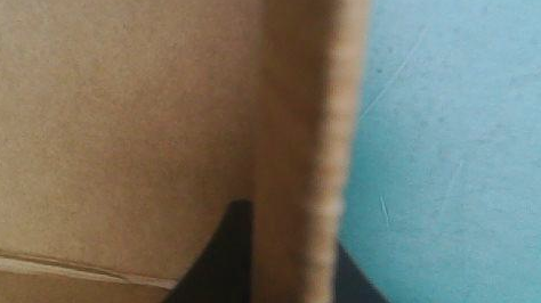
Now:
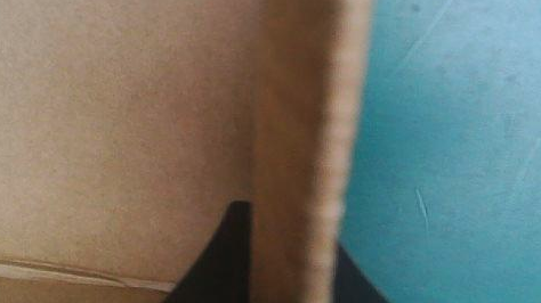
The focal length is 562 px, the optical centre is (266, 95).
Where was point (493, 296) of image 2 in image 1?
[433, 278]
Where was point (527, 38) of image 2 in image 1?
[450, 93]
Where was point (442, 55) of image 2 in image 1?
[396, 102]
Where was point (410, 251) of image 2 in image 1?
[374, 241]
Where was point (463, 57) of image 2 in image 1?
[410, 104]
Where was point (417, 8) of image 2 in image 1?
[380, 71]
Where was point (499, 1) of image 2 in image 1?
[432, 69]
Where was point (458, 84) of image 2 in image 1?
[407, 122]
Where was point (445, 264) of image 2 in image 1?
[399, 252]
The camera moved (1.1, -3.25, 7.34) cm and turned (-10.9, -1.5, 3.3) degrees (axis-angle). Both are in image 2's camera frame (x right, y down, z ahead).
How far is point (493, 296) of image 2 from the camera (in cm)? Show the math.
Same point in image 1: (433, 278)
Lens distortion: small
Corrected for the turn = (433, 278) rotated by (10.9, 1.5, -3.3) degrees = (449, 157)
Shift in y = 157 - 296 = -139 px
Pixels from centre = 157 - 95 = 62 px
Depth = (focal length * move down - pixels from centre * move ahead) / shift = (562 * (-3.25) - 62 * 7.34) / (-139) = (-1826.5 - 455.08) / (-139) = -2281.58 / (-139) = 16.4 cm
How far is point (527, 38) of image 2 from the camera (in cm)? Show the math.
Same point in image 1: (450, 93)
Lens distortion: small
Corrected for the turn = (450, 93) rotated by (10.9, 1.5, -3.3) degrees = (467, -27)
Shift in y = -27 - 38 = -65 px
Pixels from centre = -27 - 95 = -122 px
Depth = (focal length * move down - pixels from centre * move ahead) / shift = (562 * (-3.25) - (-122) * 7.34) / (-65) = (-1826.5 - (-895.48)) / (-65) = -931.02 / (-65) = 14.3 cm
